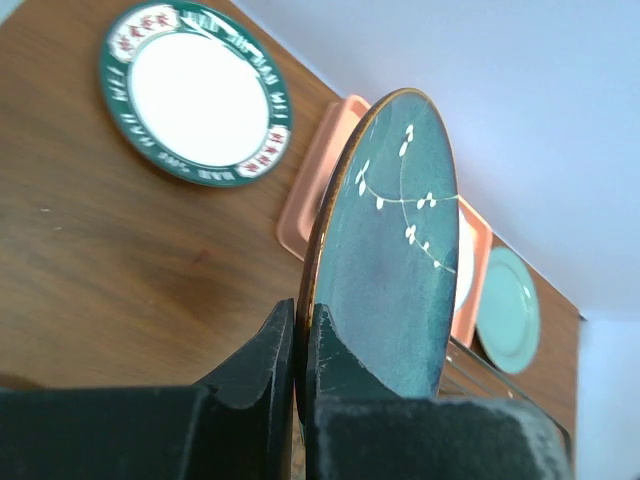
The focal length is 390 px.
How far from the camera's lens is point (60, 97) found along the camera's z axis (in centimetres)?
33.5

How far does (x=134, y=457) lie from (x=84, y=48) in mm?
431

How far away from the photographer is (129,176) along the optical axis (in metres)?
0.36

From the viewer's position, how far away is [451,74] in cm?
46.8

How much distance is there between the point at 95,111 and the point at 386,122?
0.975ft

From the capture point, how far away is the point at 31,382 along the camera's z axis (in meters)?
0.29

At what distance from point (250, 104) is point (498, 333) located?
1.785ft

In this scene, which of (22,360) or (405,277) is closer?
(405,277)

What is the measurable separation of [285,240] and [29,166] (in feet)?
0.79

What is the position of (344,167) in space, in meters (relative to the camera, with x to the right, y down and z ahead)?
(0.007, -0.028, 0.142)

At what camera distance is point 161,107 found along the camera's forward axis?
378 millimetres

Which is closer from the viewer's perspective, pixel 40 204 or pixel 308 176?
pixel 40 204

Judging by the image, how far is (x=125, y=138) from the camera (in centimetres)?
36.1

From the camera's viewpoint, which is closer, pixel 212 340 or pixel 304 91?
pixel 212 340

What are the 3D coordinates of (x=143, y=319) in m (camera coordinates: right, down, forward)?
(-0.164, 0.068, 0.346)

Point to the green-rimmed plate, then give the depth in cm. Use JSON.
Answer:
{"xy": [195, 95], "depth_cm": 40.2}

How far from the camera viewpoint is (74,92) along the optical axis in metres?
0.34

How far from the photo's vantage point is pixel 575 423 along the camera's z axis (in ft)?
2.64
